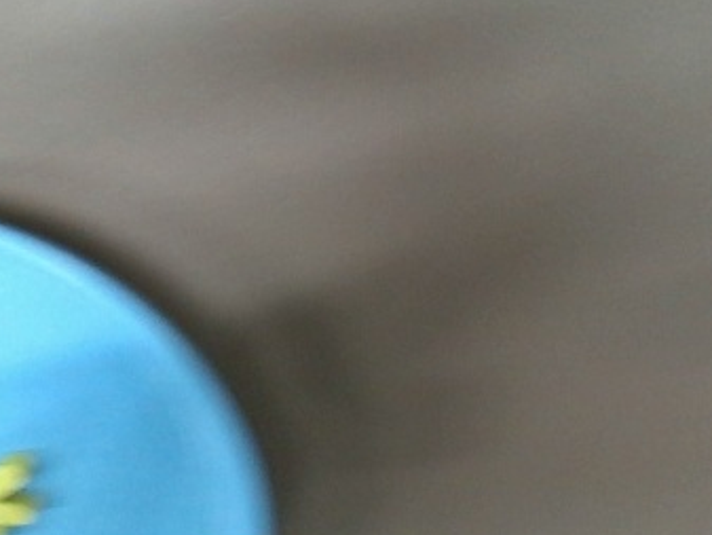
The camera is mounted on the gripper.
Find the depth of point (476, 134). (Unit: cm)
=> About 21.9 cm.
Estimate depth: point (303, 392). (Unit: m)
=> 0.245 m, roughly.
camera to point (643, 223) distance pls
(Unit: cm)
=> About 22.9 cm.
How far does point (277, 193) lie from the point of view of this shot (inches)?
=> 8.8 in from the camera.
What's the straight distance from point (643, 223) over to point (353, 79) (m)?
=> 0.087 m
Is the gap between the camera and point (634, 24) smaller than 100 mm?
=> no
